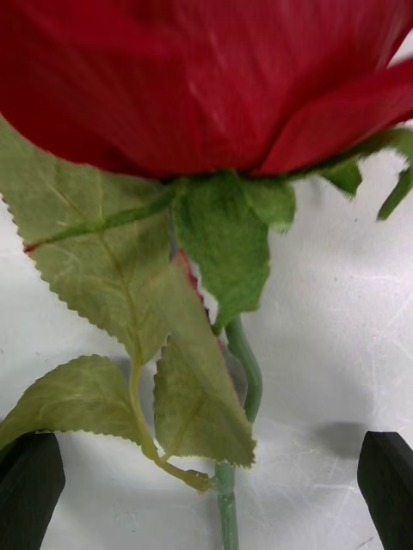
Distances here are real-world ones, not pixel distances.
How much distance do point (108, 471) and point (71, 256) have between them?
0.227ft

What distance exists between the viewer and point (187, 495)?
0.354ft

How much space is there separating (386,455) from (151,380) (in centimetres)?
6.4

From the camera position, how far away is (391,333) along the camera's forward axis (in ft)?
0.32

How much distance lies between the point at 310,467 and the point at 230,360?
0.04m

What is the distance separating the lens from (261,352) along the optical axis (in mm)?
100

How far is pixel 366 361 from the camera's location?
100mm

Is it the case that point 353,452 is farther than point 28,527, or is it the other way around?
point 353,452

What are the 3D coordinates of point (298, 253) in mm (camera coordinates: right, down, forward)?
(27, -6, 95)

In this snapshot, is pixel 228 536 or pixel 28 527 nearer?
pixel 28 527

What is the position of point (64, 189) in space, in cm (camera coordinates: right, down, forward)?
(-3.7, -2.3, 9.0)

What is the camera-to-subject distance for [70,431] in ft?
0.34

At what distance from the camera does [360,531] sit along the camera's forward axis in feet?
0.36

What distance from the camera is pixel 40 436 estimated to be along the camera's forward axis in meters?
0.09

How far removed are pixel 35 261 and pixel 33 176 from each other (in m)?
0.02

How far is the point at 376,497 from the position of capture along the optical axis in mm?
87

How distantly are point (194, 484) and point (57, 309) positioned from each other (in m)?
0.07

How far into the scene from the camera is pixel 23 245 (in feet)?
0.31

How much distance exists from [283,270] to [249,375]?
1.28 inches

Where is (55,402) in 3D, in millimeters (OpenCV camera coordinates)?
(-41, 36, 95)
